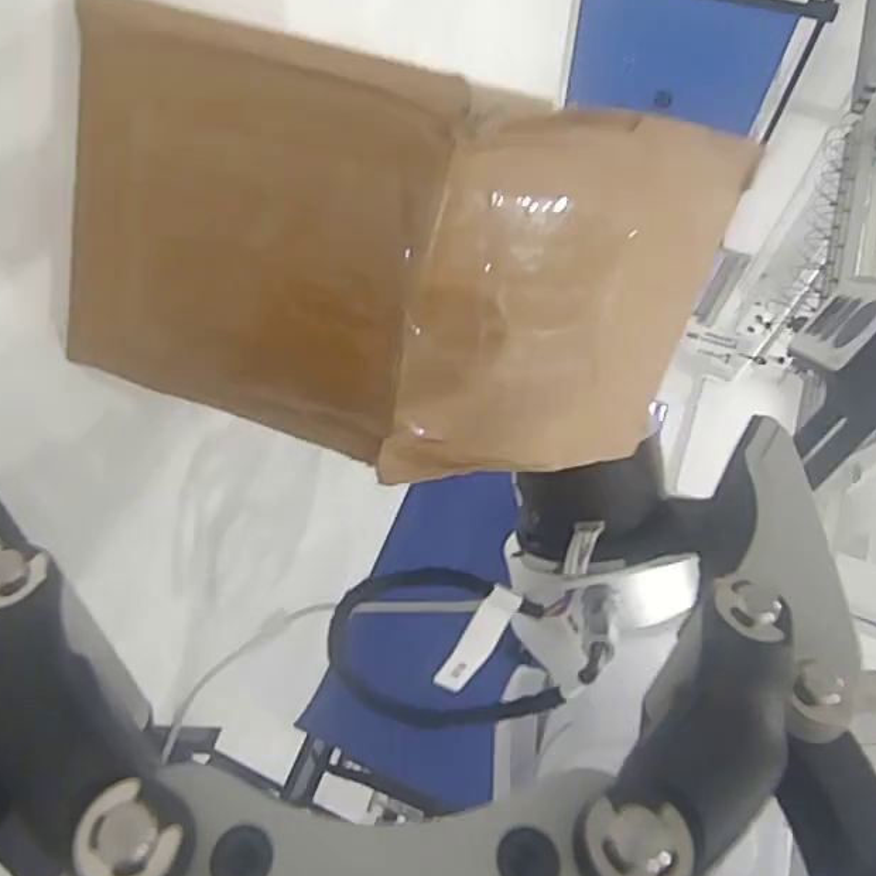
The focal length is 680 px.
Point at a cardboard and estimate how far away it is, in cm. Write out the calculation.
Position in the image: (410, 270)
Endpoints: (331, 447), (418, 70)
Size in the image = sqrt((418 - 331)^2 + (447 - 70)^2) = 387 px
Actual size ≈ 6.7 cm
Depth = focal length * actual size / size in the image = 680 * 6.7 / 387 = 11.8 cm
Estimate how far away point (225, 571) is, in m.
0.287
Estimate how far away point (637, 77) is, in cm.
330.8
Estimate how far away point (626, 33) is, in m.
3.155
